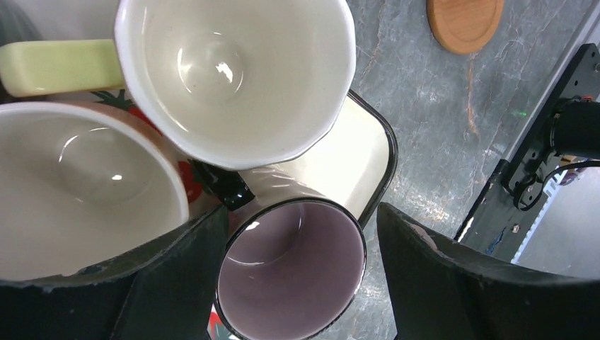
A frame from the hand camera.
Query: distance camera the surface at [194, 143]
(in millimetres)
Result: Somewhere near 104 mm.
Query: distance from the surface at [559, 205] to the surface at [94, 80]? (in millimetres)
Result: Around 541 mm, point to point.
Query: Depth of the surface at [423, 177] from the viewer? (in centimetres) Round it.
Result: Estimated at 31 cm.
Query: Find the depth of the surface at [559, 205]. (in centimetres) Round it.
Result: 42 cm from the camera.
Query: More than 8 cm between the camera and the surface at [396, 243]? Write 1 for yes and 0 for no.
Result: 1
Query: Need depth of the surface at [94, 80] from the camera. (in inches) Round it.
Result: Around 4 in.
